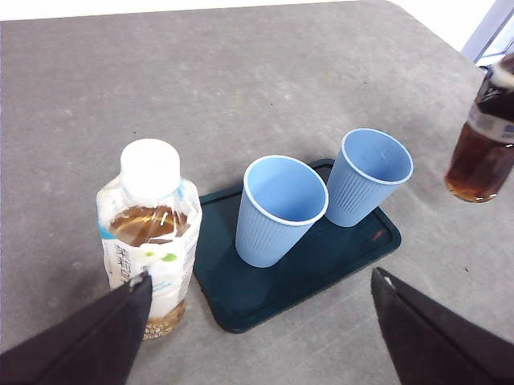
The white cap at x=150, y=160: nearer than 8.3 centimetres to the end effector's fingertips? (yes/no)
no

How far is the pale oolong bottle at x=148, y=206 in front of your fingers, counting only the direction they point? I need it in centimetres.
8.7 centimetres

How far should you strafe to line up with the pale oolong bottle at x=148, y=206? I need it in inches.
left: 2.6 inches

